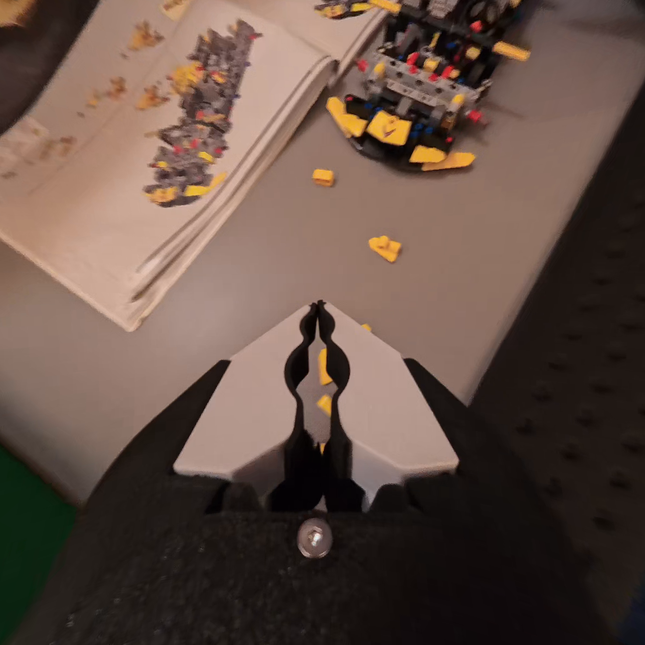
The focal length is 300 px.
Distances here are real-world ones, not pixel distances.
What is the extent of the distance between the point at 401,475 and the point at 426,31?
30.7 centimetres

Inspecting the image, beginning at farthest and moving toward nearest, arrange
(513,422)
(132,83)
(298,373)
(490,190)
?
1. (132,83)
2. (490,190)
3. (513,422)
4. (298,373)

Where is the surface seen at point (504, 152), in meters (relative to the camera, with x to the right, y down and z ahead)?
(0.144, -0.134, 0.239)

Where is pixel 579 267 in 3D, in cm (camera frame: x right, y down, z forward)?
(16.7, -3.5, 19.4)

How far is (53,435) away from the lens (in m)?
0.194

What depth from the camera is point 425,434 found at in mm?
71

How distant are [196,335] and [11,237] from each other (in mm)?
169

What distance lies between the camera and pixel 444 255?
218 mm

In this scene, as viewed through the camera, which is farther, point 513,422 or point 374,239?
point 374,239

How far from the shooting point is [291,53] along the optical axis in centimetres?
24.6

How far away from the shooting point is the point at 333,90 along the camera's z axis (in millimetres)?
259

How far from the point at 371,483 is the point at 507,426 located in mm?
138

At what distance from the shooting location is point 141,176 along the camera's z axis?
23.8 cm

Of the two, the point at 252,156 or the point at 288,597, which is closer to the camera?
the point at 288,597

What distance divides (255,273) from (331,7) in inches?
10.25

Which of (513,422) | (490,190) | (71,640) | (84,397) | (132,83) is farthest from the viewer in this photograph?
(132,83)

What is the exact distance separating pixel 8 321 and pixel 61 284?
0.044 metres

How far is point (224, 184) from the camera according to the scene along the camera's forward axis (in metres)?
0.233

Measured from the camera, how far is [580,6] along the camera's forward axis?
27.6 centimetres

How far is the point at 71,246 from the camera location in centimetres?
22.6

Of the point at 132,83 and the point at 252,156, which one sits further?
the point at 132,83

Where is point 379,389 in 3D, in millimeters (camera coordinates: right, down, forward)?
(16, 19, 84)

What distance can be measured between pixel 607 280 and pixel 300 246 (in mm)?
200
